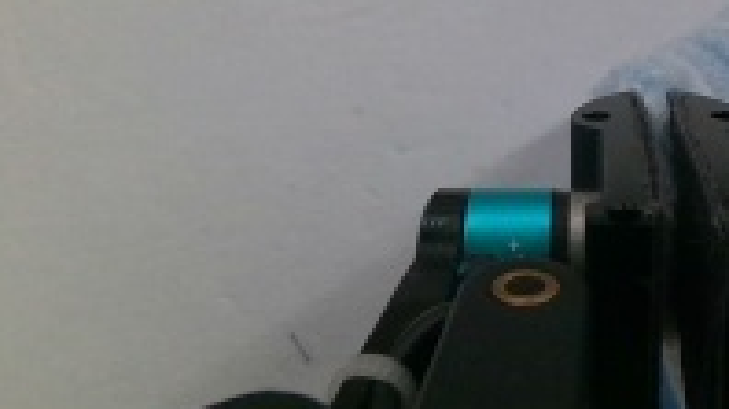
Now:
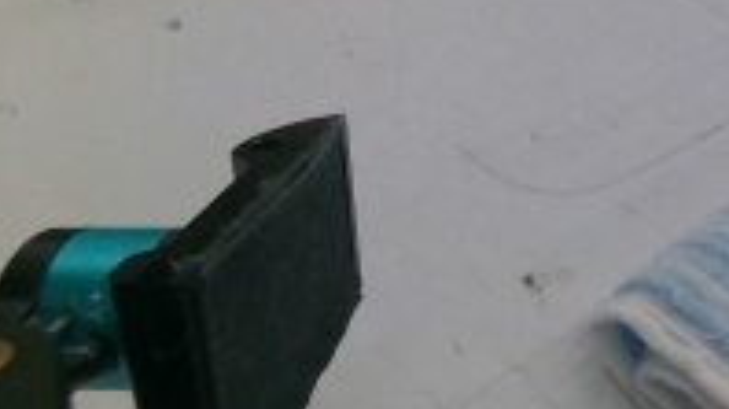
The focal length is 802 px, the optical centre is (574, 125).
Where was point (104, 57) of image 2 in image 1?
out of view
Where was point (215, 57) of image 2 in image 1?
[76, 2]
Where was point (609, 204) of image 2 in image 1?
out of view
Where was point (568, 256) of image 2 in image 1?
out of view
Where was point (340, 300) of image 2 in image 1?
on the gripper
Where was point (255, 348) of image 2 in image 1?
on the gripper
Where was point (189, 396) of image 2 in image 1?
on the gripper
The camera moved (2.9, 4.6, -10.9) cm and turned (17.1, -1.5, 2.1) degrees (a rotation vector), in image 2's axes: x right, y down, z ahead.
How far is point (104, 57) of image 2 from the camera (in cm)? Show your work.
Match in image 1: out of view, so can't triangulate
Estimated depth ≈ 24.6 cm
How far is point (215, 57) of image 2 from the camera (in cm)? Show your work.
Match in image 1: (76, 2)
Lens distortion: small
Without the rotation = (76, 2) rotated by (-17.1, 1.5, -2.1) degrees = (104, 261)
Parallax in y = 261 - 57 = 204 px
Pixels from centre = 261 - 125 = 136 px
Depth = (focal length × move down - pixels from centre × move ahead) / parallax = (802 × 4.6 - 136 × (-10.9)) / 204 = (3689.2 - (-1482.4)) / 204 = 5171.6 / 204 = 25.4 cm
